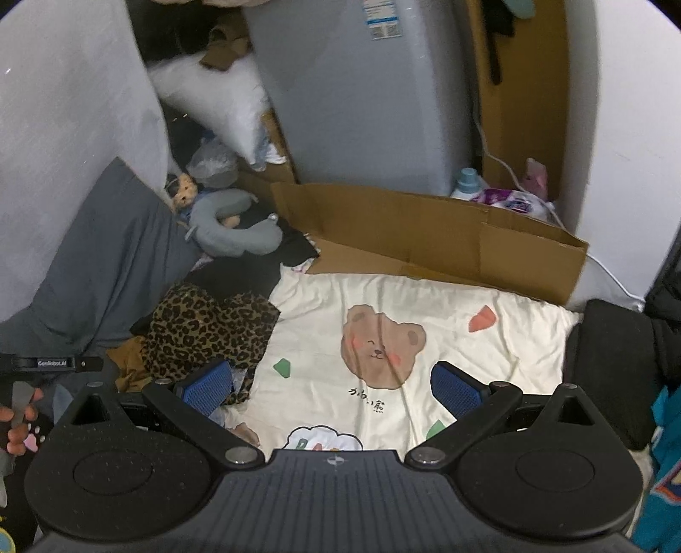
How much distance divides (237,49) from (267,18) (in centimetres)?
14.5

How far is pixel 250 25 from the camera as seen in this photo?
0.65 meters

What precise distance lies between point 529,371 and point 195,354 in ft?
2.44

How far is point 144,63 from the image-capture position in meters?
0.72

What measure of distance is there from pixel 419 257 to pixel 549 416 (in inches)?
30.67

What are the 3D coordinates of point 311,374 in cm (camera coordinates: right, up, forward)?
(-5.9, -20.0, 69.8)

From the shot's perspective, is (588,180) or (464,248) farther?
(464,248)

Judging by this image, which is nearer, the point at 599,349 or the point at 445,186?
the point at 599,349

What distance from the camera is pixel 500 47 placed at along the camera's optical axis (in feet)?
1.81

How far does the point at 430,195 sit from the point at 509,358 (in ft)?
1.32

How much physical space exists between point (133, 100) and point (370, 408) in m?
1.09

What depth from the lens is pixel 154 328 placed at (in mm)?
652

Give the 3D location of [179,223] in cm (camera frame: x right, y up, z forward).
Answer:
(-47.1, 18.8, 85.2)

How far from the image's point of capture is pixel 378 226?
831 millimetres

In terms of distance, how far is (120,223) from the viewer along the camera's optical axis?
710 millimetres

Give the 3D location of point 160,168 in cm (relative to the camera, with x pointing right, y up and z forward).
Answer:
(-57.1, 38.1, 86.1)

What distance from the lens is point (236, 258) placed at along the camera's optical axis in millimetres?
852

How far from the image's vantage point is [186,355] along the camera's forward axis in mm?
663

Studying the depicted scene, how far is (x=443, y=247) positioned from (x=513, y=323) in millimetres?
248

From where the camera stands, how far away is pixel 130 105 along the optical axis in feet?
2.32

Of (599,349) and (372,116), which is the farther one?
(372,116)
